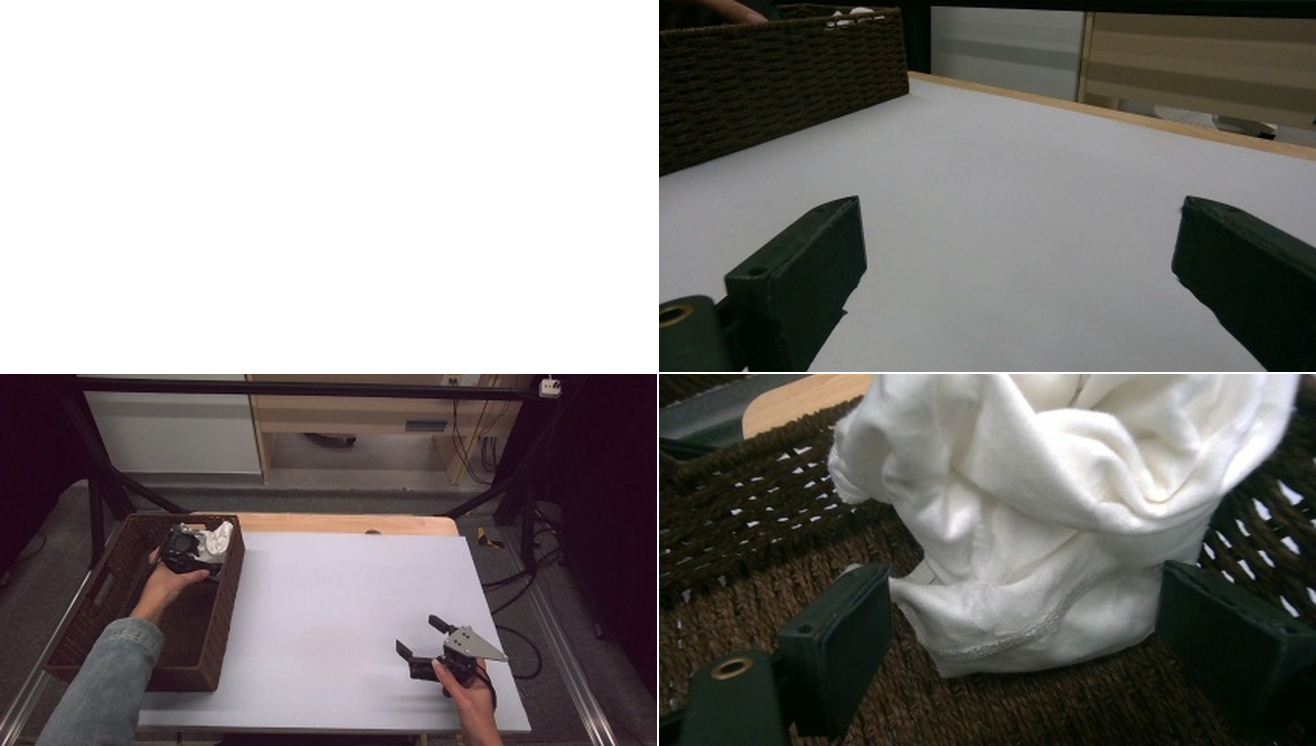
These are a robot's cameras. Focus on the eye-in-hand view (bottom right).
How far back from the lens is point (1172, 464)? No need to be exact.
The estimated depth of point (1172, 464) from the camera is 7 centimeters.
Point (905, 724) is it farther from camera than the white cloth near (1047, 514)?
Yes
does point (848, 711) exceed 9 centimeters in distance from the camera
No
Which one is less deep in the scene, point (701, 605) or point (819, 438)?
Of point (701, 605) and point (819, 438), the one in front from the camera's view is point (819, 438).
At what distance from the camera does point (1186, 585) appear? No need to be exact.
Measured from the camera, point (1186, 585) is 8 centimeters away.
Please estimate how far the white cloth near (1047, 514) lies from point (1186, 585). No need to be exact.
Between the white cloth near (1047, 514) and point (1186, 585), the distance is 4 centimeters.
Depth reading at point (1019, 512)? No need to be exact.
By my estimate, point (1019, 512) is 9 centimeters from the camera.
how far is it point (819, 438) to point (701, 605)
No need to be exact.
Straight-line distance, point (819, 438) to point (701, 605): 12 centimeters.
